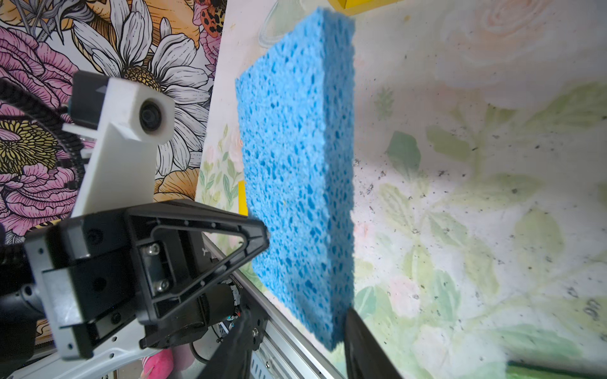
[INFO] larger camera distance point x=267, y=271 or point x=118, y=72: point x=118, y=72
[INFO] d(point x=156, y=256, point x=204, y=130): 540 mm
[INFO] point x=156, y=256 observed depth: 126 mm
